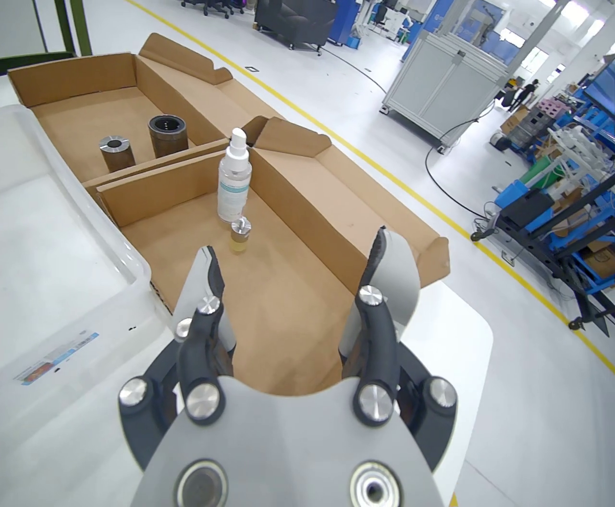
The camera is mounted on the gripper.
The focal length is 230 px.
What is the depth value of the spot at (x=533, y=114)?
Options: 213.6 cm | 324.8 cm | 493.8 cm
324.8 cm

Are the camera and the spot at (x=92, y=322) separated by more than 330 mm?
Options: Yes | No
No

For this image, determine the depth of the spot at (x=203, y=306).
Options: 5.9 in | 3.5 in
3.5 in

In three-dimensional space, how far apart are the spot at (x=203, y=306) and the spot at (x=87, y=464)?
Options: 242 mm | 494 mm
242 mm

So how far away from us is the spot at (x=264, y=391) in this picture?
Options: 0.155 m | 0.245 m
0.245 m

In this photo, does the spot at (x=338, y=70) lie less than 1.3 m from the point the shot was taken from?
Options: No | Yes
No

